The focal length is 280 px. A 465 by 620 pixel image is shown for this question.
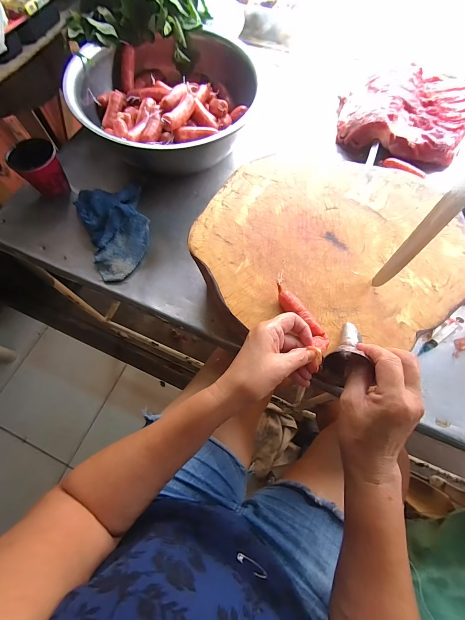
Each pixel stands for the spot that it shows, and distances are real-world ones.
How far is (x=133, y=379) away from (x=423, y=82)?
1.238 meters

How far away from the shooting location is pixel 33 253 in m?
0.542

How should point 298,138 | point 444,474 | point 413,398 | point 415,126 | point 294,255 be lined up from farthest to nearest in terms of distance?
point 444,474 → point 298,138 → point 415,126 → point 294,255 → point 413,398

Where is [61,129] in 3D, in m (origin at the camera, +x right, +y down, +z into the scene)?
(-0.738, -0.778, 1.209)

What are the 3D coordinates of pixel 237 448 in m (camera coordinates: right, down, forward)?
(0.009, 0.238, 0.483)

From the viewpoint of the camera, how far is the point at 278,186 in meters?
0.481

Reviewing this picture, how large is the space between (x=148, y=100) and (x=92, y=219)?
10.27 inches

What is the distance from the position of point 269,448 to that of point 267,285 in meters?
0.780

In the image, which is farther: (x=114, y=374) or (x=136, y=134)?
(x=114, y=374)

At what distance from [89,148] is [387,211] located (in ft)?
2.063

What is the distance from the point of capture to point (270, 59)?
0.756m

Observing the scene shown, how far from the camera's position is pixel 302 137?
2.240 ft

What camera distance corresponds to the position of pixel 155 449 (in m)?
0.299

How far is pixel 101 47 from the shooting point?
57.3 centimetres

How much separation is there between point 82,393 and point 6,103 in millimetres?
904

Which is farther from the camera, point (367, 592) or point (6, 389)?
point (6, 389)

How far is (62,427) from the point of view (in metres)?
1.037

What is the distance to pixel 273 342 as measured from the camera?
0.313 m

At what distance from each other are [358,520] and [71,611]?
24.9cm

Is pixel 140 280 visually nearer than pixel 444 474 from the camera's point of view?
Yes

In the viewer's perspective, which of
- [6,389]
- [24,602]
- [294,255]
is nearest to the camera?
[24,602]

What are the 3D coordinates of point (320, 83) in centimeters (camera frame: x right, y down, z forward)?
(22.4, -57.6, 71.3)

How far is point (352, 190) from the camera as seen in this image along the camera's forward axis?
47.8cm
